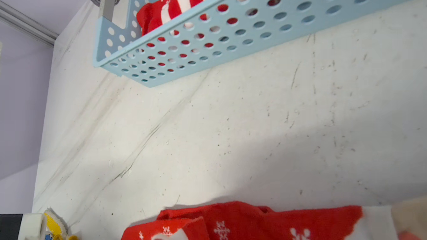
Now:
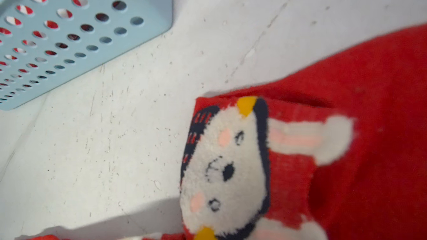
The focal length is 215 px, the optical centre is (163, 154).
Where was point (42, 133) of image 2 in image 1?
[205, 108]
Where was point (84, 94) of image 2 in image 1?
[279, 66]
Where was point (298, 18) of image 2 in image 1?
out of view
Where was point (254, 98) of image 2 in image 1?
out of view
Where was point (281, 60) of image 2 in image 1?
out of view
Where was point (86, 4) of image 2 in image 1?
out of view
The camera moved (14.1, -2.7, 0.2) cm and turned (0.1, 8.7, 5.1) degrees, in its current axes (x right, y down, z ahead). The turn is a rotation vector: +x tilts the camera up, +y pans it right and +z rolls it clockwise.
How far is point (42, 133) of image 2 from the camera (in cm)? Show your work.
Match in image 1: (205, 108)
Lens distortion: small
Corrected for the turn = (205, 108) rotated by (-0.1, -8.7, -5.1) degrees = (168, 107)
Shift in x = 168 - 42 = 126 px
Pixels from centre = 168 - 163 = 5 px
Depth = (focal length * move right - pixels from centre * move ahead) / shift = (215 * 14.1 - 5 * 0.2) / 126 = (3031.5 - 1) / 126 = 3030.5 / 126 = 24.1 cm
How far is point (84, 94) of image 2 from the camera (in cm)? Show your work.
Match in image 1: (279, 66)
Lens distortion: small, but non-square pixels can throw off triangulation
Estimated depth ≈ 20.4 cm
